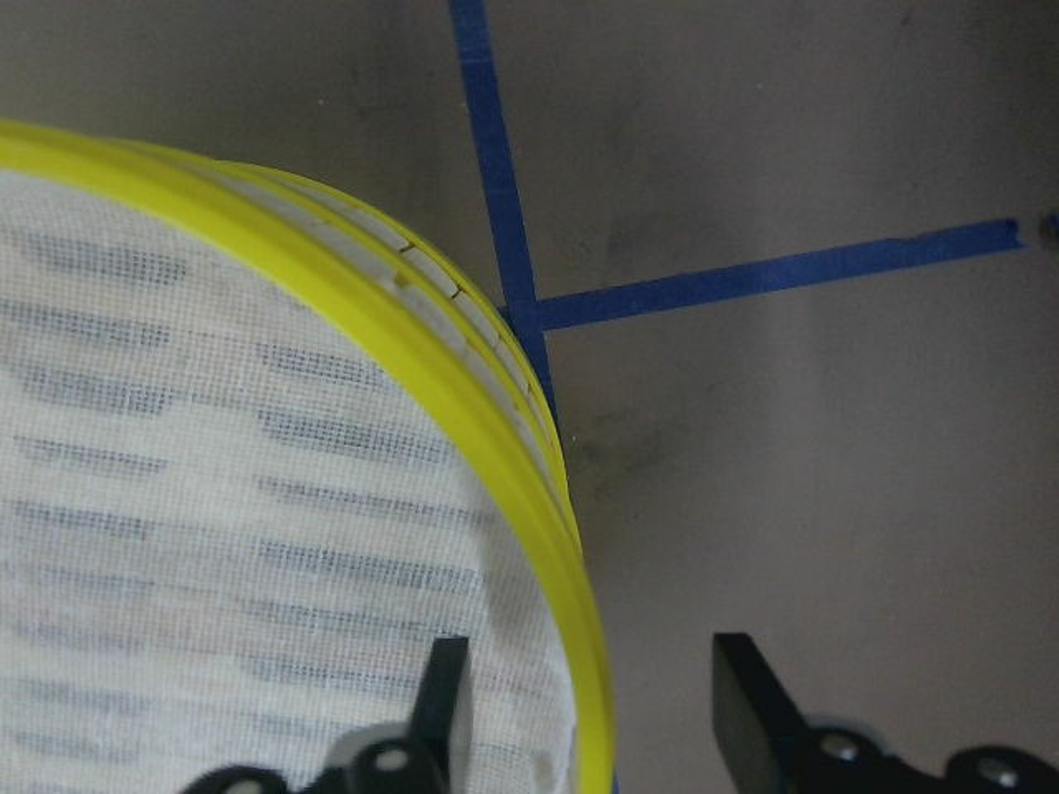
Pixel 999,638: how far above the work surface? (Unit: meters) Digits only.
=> 0.000
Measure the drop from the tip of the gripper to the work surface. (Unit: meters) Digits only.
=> 0.098
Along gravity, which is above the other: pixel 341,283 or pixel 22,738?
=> pixel 341,283
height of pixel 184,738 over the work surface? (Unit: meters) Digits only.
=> 0.090
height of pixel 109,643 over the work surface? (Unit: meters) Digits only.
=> 0.089
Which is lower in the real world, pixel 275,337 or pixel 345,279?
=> pixel 275,337
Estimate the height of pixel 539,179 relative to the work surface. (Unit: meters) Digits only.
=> 0.000
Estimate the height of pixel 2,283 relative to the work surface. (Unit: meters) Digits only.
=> 0.090
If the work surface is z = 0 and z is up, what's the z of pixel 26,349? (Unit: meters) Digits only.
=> 0.089
